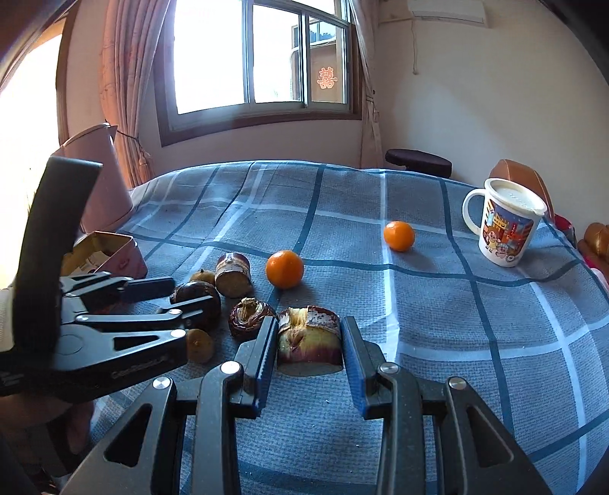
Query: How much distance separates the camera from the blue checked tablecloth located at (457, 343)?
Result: 15.6cm
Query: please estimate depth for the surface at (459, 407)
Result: 5.0cm
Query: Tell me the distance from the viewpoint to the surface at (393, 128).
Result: 202.4cm
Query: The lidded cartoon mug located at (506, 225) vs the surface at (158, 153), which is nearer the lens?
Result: The lidded cartoon mug located at (506, 225)
